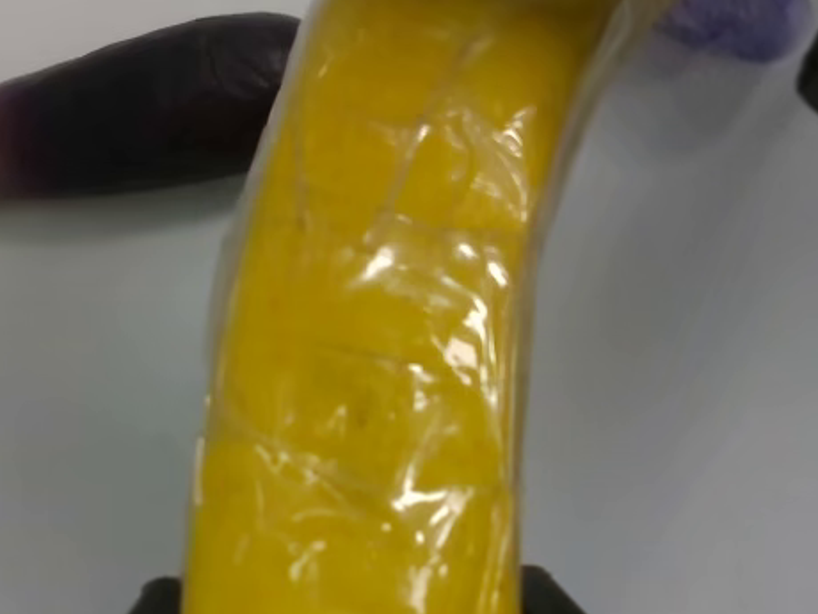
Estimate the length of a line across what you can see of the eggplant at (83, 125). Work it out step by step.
Real span ≈ 3.6 cm
Edge pixels: (73, 60), (94, 192)
Span in pixels = sqrt((94 - 73)^2 + (192 - 60)^2) = 134 px
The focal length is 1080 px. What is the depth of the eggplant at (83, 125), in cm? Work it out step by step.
Depth = focal length * real span / span in pixels = 1080 * 3.6 / 134 = 29.0 cm
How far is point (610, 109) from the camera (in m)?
0.32
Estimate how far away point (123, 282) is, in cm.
33.4
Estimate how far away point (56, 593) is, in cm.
32.7
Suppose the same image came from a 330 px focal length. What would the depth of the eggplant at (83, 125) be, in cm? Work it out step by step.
Depth = focal length * real span / span in pixels = 330 * 3.6 / 134 = 8.9 cm
